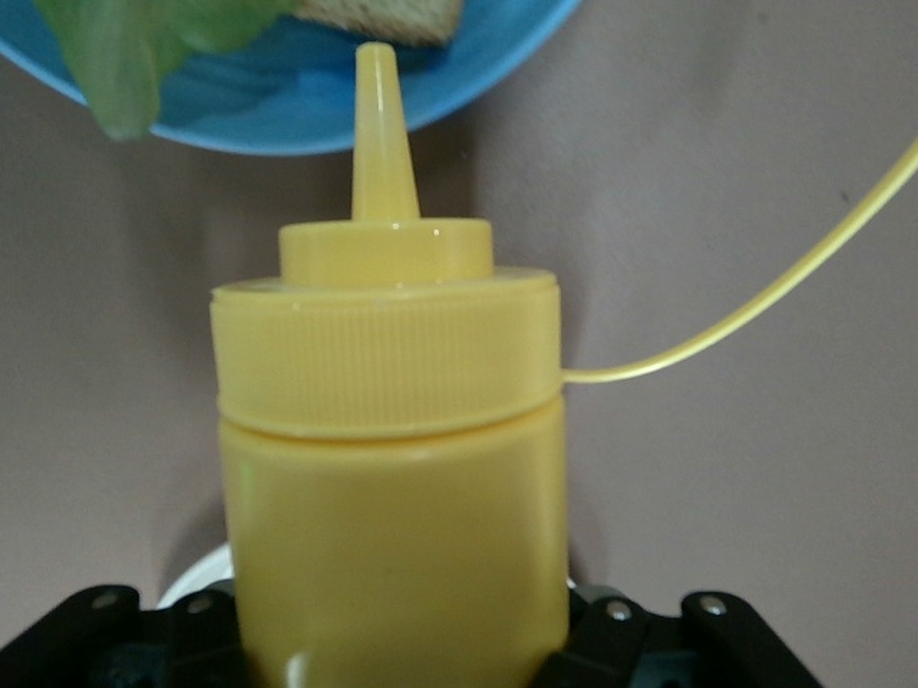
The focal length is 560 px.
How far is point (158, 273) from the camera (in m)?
0.19
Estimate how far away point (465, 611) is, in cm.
8.2
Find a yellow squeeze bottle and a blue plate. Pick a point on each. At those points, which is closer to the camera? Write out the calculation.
Yellow squeeze bottle: at (390, 371), depth: about 7.1 cm
Blue plate: at (276, 96), depth: about 15.4 cm
Compare the depths: 7.1 < 15.4
Closer: yellow squeeze bottle
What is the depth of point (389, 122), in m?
0.10
